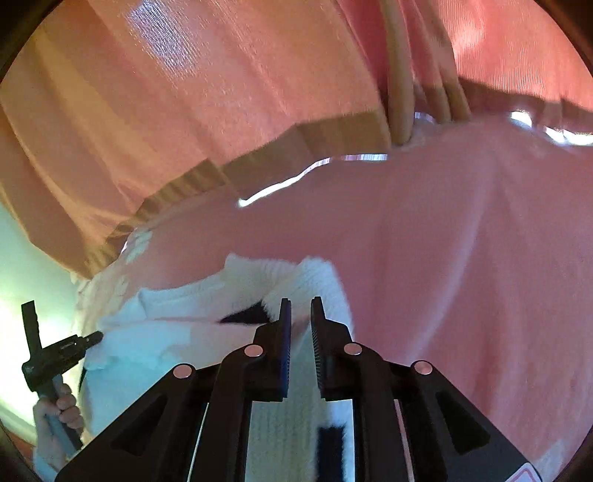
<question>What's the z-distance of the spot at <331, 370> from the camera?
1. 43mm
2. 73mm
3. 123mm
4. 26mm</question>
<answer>2.</answer>
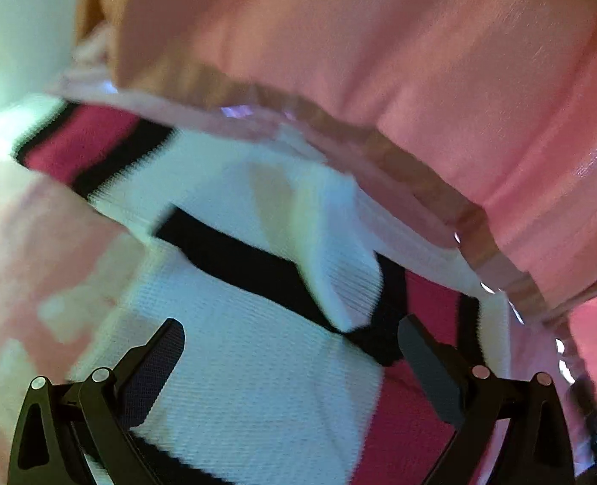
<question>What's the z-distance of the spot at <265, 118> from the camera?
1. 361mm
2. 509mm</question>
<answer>1.</answer>
